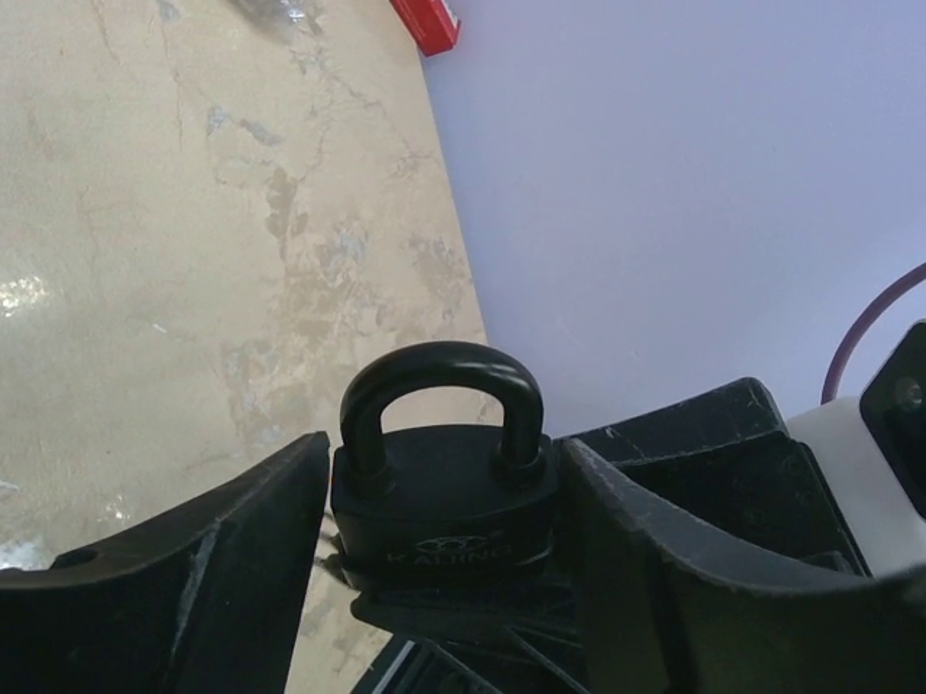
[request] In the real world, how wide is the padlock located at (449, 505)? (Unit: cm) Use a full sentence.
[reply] The true width of the padlock located at (449, 505) is 5.0 cm.
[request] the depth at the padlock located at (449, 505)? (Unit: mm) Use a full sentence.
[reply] The range from the camera to the padlock located at (449, 505) is 123 mm.
